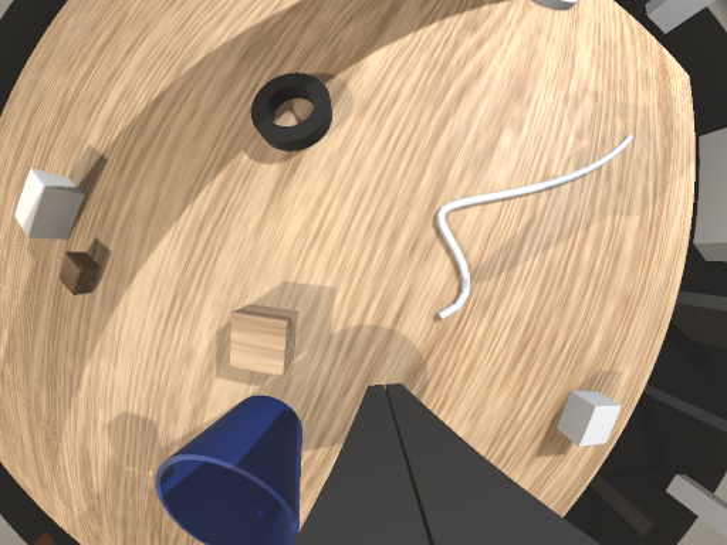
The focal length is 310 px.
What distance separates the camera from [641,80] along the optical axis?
0.202 metres

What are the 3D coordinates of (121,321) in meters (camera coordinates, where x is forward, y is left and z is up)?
(0.200, 0.202, -0.041)

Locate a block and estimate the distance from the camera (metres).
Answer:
[588,417], 0.179 metres

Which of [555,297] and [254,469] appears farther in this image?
[555,297]

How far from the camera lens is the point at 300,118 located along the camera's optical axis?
0.647ft

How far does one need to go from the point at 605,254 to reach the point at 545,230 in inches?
2.79

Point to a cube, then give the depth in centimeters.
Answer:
[263,339], 16.9 centimeters

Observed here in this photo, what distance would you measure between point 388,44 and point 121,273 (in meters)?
0.282

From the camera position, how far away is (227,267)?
201 millimetres

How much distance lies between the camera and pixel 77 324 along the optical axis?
0.651 ft

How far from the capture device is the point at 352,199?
201mm

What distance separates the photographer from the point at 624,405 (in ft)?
0.708

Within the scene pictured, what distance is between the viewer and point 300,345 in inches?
8.04

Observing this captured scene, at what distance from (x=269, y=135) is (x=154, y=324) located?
166mm

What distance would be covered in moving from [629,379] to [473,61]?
1.084 ft

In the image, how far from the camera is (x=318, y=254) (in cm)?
20.2

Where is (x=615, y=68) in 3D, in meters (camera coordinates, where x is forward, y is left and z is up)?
(0.200, -0.272, 0.220)

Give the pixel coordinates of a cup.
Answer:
(229, 494)

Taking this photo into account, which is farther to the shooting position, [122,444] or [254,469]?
[122,444]

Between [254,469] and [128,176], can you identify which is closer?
[254,469]
